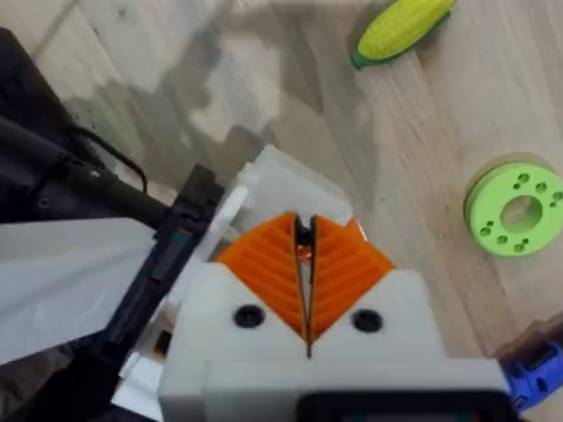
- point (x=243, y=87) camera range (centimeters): 36.4
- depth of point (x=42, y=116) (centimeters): 36.5
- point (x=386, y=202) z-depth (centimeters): 39.9
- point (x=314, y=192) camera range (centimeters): 21.5
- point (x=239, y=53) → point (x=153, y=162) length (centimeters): 12.5
